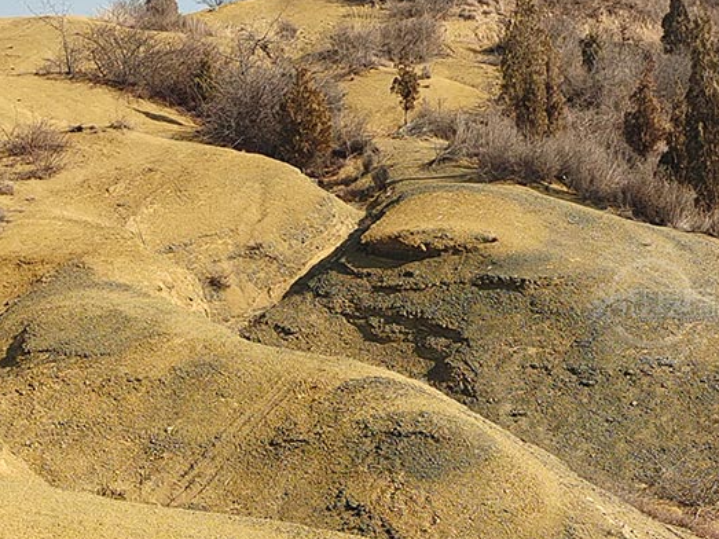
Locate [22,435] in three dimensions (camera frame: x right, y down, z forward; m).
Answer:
(-2.51, 1.24, 7.46)

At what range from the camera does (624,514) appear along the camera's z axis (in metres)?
6.39

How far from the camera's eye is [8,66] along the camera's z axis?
1967 centimetres

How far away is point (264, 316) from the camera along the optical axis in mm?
11318

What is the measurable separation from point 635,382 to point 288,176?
6344 millimetres

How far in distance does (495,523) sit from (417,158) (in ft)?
35.6

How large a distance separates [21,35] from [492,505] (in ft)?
62.3

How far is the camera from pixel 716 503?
310 inches

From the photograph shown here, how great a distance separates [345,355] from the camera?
10.4 metres

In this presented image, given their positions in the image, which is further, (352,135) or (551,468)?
(352,135)

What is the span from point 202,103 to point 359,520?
45.9 feet

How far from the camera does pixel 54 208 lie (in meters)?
12.5

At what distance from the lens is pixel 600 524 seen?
5838 mm

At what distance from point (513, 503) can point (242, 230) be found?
7.43m

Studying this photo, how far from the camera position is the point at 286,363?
7475 millimetres

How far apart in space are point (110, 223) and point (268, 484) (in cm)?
677

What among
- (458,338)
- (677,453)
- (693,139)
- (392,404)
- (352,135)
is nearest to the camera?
(392,404)

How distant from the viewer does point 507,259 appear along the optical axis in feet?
34.9

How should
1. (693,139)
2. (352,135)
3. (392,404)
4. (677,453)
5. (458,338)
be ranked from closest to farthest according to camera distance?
(392,404), (677,453), (458,338), (693,139), (352,135)

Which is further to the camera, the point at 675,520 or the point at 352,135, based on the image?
the point at 352,135

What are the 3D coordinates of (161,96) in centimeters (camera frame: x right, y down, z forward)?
(-394, -343, 1973)

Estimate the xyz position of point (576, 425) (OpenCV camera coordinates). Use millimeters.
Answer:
(1968, 1414, 8851)
